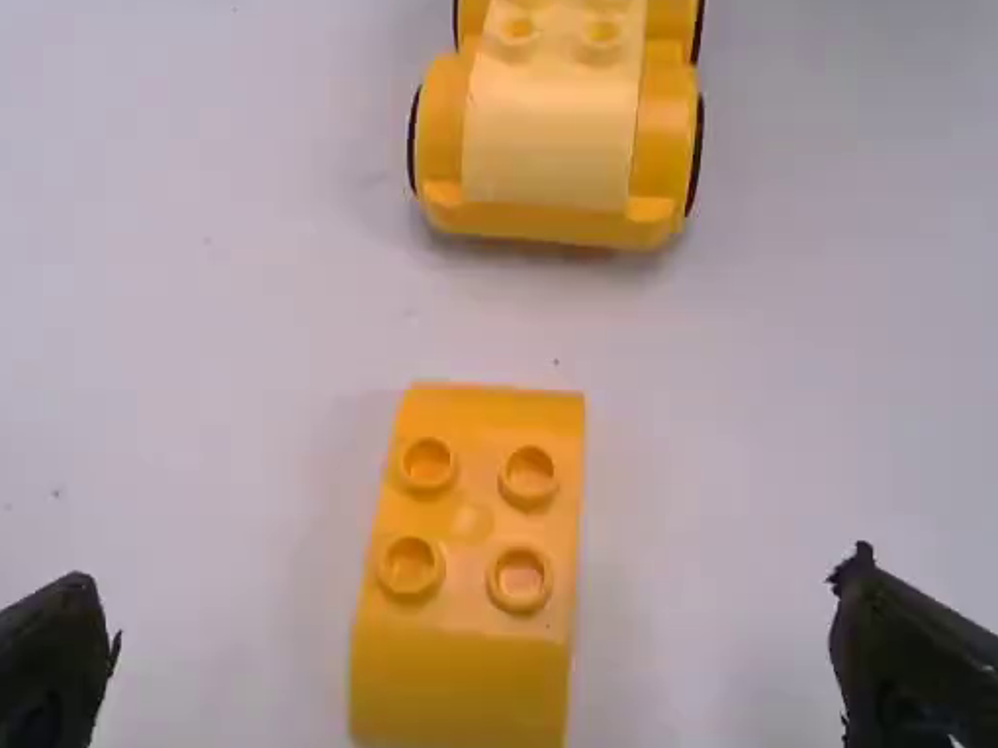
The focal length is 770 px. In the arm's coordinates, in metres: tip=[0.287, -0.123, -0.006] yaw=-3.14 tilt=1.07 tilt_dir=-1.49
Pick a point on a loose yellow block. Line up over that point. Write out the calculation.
Loose yellow block: pixel (460, 682)
Going straight down, the gripper lands at: (487, 641)
Gap right in the image ≈ -0.004 m
Gap up in the image ≈ -0.004 m
Image right, in the arm's axes = (cos(yaw), sin(yaw)) = (cos(-3.14), sin(-3.14)) = (-1.000, -0.002)
Image up, in the arm's axes = (-sin(yaw), cos(yaw)) = (0.002, -1.000)
Move = gap right · image right + gap up · image up = -0.004 · (-1.000, -0.002) + (-0.004) · (0.002, -1.000) = (0.004, 0.004) m
Target = tip + move = (0.287, -0.123) + (0.004, 0.004) = (0.291, -0.119) m
Distance to move = √(0.004² + 0.004²) = 0.006 m
Lined up to begin with (within 0.02 m)? 0.006 < 0.02, so yes
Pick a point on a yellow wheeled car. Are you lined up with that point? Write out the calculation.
Yellow wheeled car: pixel (548, 132)
Going straight down, the gripper lands at: (487, 641)
Gap right in the image ≈ 0.015 m
Gap up in the image ≈ 0.087 m
Image right, in the arm's axes = (cos(yaw), sin(yaw)) = (cos(-3.14), sin(-3.14)) = (-1.000, -0.002)
Image up, in the arm's axes = (-sin(yaw), cos(yaw)) = (0.002, -1.000)
Move = gap right · image right + gap up · image up = 0.015 · (-1.000, -0.002) + 0.087 · (0.002, -1.000) = (-0.015, -0.087) m
Target = tip + move = (0.287, -0.123) + (-0.015, -0.087) = (0.272, -0.210) m
Distance to move = √((-0.015)² + (-0.087)²) = 0.088 m
Lined up (within 0.02 m)? 0.088 ≥ 0.02, so no
